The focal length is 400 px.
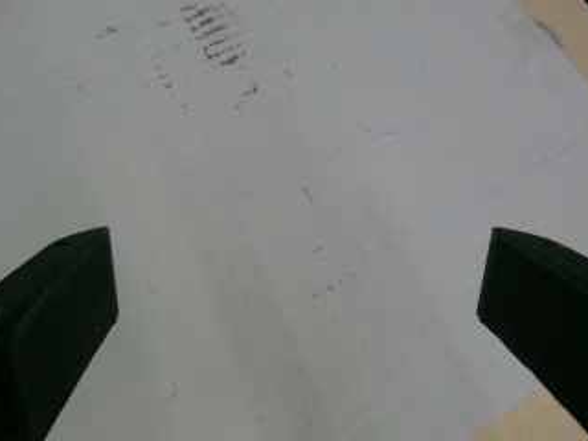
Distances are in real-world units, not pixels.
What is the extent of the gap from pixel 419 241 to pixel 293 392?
0.436 feet

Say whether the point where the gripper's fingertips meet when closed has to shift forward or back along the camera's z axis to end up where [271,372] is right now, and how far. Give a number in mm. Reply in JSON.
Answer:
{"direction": "forward", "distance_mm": 133}

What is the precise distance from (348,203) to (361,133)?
0.195 feet

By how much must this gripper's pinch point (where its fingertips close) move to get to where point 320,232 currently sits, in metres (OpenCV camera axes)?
(0.019, 0.002, 0.167)

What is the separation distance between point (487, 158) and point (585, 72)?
0.157 metres

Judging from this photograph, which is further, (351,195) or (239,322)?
(351,195)

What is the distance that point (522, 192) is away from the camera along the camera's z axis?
31.0 centimetres

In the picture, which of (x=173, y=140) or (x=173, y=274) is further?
(x=173, y=140)

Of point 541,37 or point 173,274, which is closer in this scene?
point 173,274

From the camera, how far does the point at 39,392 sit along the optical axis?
0.062 meters

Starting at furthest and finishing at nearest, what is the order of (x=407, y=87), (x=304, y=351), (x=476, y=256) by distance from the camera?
1. (x=407, y=87)
2. (x=476, y=256)
3. (x=304, y=351)

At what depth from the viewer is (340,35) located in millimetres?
341

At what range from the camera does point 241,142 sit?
0.970 ft

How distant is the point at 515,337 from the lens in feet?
0.289

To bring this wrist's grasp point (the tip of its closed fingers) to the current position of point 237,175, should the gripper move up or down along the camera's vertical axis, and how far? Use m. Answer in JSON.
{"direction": "up", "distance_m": 0.039}

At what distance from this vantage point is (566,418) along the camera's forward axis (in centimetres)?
26.3

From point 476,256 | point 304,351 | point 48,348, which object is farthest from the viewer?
point 476,256

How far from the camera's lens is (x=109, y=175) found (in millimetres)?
274

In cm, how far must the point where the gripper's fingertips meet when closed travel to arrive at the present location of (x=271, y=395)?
16.3

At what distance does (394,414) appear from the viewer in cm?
24.7

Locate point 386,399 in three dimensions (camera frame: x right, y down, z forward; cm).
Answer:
(5.6, 11.0, 24.9)

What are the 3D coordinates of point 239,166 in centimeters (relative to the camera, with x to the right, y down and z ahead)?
(-4.0, -4.0, 28.9)

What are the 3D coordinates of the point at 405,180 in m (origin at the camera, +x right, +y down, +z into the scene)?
(0.081, -0.029, 0.301)

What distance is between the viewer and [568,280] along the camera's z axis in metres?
0.074

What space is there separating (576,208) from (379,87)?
0.171 m

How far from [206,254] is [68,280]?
0.196m

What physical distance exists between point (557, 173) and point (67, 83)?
0.383 m
